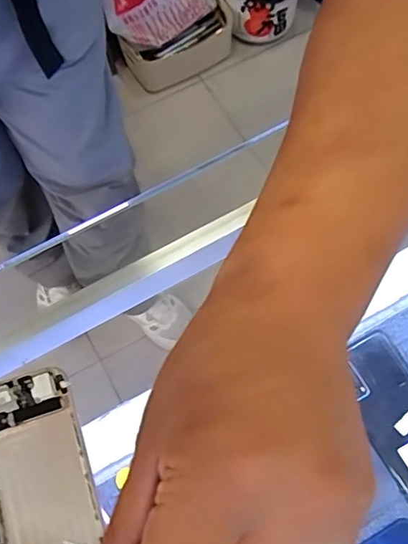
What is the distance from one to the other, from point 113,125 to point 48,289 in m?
0.525

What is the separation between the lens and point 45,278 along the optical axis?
3.844ft

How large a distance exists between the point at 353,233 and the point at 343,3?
11.7 centimetres

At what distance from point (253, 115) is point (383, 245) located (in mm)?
1310

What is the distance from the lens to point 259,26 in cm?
146.6

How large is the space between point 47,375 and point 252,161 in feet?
4.069

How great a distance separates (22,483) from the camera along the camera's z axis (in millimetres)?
232

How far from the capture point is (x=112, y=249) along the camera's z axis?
102.8 centimetres

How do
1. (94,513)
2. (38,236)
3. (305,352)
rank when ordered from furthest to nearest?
1. (38,236)
2. (94,513)
3. (305,352)

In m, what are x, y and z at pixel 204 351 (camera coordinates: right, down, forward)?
(0.000, 0.028, 0.181)

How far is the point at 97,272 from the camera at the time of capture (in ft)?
3.502

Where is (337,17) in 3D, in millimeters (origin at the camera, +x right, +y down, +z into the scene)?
(63, -119, 260)

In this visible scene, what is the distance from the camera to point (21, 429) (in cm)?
24.1

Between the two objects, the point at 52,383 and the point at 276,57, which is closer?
the point at 52,383

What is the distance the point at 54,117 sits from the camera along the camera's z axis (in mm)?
722

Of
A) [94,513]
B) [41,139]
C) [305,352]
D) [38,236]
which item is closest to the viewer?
[305,352]

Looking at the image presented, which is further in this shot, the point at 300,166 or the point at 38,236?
the point at 38,236

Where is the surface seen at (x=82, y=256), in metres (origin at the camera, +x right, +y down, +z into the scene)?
(-0.239, -0.026, 1.045)

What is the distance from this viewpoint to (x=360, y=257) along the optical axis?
22.0 centimetres

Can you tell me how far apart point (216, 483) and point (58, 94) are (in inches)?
25.43

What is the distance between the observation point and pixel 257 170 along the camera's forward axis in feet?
4.685

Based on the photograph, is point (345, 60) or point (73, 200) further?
point (73, 200)
